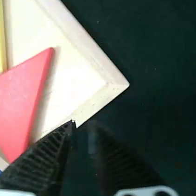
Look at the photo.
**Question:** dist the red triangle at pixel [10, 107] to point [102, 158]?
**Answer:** 8.4 centimetres

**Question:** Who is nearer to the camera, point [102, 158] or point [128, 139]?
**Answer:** point [102, 158]

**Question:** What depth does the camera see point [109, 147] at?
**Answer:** 10.5 centimetres

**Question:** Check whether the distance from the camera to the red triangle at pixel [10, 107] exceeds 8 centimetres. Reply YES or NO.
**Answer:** YES

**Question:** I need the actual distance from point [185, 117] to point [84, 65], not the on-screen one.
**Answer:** 8.1 centimetres

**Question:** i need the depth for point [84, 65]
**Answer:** 14.3 centimetres

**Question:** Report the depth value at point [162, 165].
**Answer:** 16.7 centimetres

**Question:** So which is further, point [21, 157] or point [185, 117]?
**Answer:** point [185, 117]

